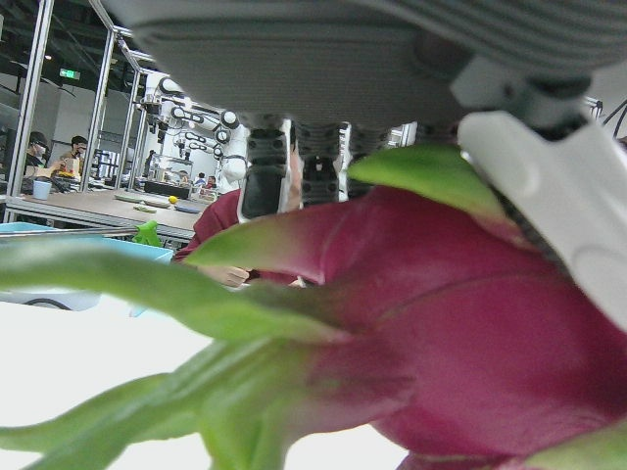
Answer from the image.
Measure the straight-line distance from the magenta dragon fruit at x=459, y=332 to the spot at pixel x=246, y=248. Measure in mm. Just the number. 51
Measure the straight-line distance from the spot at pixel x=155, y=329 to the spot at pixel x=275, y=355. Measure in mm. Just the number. 485
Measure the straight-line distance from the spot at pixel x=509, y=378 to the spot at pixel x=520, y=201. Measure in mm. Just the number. 37
